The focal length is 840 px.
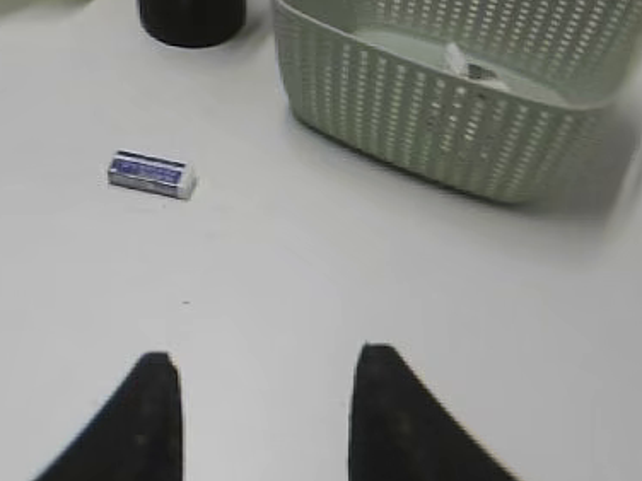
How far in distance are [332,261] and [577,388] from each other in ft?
0.465

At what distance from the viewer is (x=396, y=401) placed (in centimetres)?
10.1

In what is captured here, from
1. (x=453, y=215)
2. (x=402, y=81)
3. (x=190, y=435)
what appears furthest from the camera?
(x=453, y=215)

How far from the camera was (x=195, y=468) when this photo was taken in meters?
0.381

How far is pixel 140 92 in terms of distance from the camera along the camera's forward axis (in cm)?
54.2

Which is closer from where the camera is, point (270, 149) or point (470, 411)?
point (470, 411)

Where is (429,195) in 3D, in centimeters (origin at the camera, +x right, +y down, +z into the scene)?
(6.5, -2.7, 50.5)

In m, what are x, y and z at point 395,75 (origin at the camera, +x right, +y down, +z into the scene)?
(0.040, -0.088, 0.452)

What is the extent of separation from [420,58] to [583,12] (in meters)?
0.106

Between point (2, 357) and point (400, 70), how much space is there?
25.1 cm

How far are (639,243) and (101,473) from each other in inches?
18.11

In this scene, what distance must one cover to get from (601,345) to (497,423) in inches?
3.08

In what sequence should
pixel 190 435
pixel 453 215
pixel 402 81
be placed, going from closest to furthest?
pixel 190 435 < pixel 402 81 < pixel 453 215

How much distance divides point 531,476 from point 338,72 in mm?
234

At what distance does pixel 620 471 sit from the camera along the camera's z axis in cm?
40.0

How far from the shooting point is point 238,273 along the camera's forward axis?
0.454m

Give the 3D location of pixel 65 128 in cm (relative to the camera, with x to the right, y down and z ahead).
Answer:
(-15.9, -7.0, 51.5)

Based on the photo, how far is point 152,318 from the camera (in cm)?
43.1

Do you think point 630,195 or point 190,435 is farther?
point 630,195

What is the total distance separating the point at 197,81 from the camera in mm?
553

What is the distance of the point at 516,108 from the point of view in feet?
1.427

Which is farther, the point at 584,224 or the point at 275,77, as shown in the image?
the point at 275,77

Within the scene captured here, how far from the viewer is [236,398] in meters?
0.406
